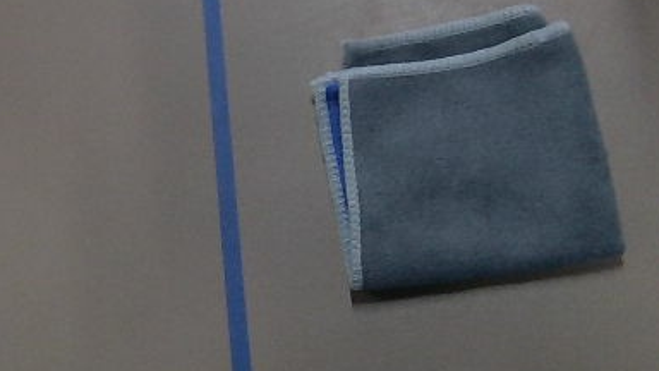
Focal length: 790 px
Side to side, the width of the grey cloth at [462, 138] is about 0.126 m.
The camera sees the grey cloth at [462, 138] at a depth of 0.389 m.
